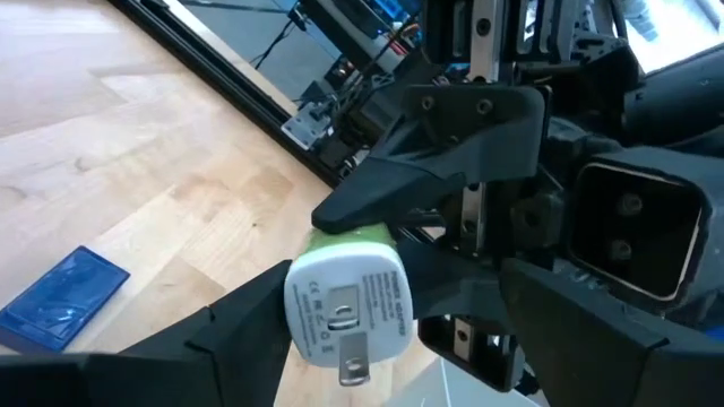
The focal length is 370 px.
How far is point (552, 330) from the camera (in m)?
0.082
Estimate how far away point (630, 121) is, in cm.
17.0
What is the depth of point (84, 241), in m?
0.249
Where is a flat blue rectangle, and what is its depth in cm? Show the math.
Position in the image: (62, 295)
Edges: (36, 280), (83, 326)
Span in pixels = √((83 − 36)² + (326 − 280)²) = 66 px
Actual span ≈ 3.6 cm
Depth = focal length × actual span ÷ span in pixels = 370 × 3.6 ÷ 66 = 20.2 cm
